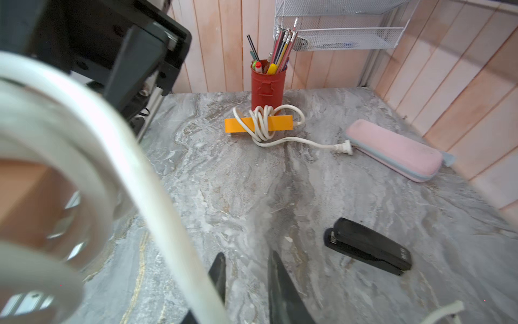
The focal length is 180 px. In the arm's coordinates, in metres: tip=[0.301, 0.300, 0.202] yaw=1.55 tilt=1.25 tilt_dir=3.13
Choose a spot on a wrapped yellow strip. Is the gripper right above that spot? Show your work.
Wrapped yellow strip: pixel (258, 124)
Where the gripper would land: (250, 316)
Gap right in the picture ≈ 0.016 m
Gap up in the picture ≈ 0.306 m
Picture right, in the arm's axes = (cos(yaw), sin(yaw)) = (cos(1.55), sin(1.55)) = (0.021, 1.000)
Picture up, in the arm's axes = (-sin(yaw), cos(yaw)) = (-1.000, 0.021)
Move = gap right * picture right + gap up * picture up = 0.016 * (0.021, 1.000) + 0.306 * (-1.000, 0.021) = (-0.306, 0.022) m
New position = tip + move = (0.301, 0.300) + (-0.306, 0.022) = (-0.005, 0.322) m
Distance to move = sqrt((-0.306)^2 + 0.022^2) = 0.307 m
Lined up (within 0.02 m)? 0.307 >= 0.02, so no
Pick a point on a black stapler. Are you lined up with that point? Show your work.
Black stapler: pixel (367, 247)
Where the gripper would land: (250, 316)
Gap right in the picture ≈ 0.162 m
Gap up in the picture ≈ 0.067 m
Picture right, in the arm's axes = (cos(yaw), sin(yaw)) = (cos(1.55), sin(1.55)) = (0.021, 1.000)
Picture up, in the arm's axes = (-sin(yaw), cos(yaw)) = (-1.000, 0.021)
Move = gap right * picture right + gap up * picture up = 0.162 * (0.021, 1.000) + 0.067 * (-1.000, 0.021) = (-0.064, 0.163) m
New position = tip + move = (0.301, 0.300) + (-0.064, 0.163) = (0.237, 0.463) m
Distance to move = sqrt((-0.064)^2 + 0.163^2) = 0.175 m
Lined up (within 0.02 m)? 0.175 >= 0.02, so no
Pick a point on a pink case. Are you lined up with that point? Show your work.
Pink case: pixel (392, 151)
Where the gripper would land: (250, 316)
Gap right in the picture ≈ 0.289 m
Gap up in the picture ≈ 0.243 m
Picture right, in the arm's axes = (cos(yaw), sin(yaw)) = (cos(1.55), sin(1.55)) = (0.021, 1.000)
Picture up, in the arm's axes = (-sin(yaw), cos(yaw)) = (-1.000, 0.021)
Move = gap right * picture right + gap up * picture up = 0.289 * (0.021, 1.000) + 0.243 * (-1.000, 0.021) = (-0.237, 0.294) m
New position = tip + move = (0.301, 0.300) + (-0.237, 0.294) = (0.064, 0.594) m
Distance to move = sqrt((-0.237)^2 + 0.294^2) = 0.378 m
Lined up (within 0.02 m)? 0.378 >= 0.02, so no
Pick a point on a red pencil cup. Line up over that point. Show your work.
Red pencil cup: pixel (268, 87)
Where the gripper would land: (250, 316)
Gap right in the picture ≈ 0.043 m
Gap up in the picture ≈ 0.415 m
Picture right, in the arm's axes = (cos(yaw), sin(yaw)) = (cos(1.55), sin(1.55)) = (0.021, 1.000)
Picture up, in the arm's axes = (-sin(yaw), cos(yaw)) = (-1.000, 0.021)
Move = gap right * picture right + gap up * picture up = 0.043 * (0.021, 1.000) + 0.415 * (-1.000, 0.021) = (-0.414, 0.052) m
New position = tip + move = (0.301, 0.300) + (-0.414, 0.052) = (-0.113, 0.352) m
Distance to move = sqrt((-0.414)^2 + 0.052^2) = 0.417 m
Lined up before moving (within 0.02 m)? 0.417 >= 0.02, so no
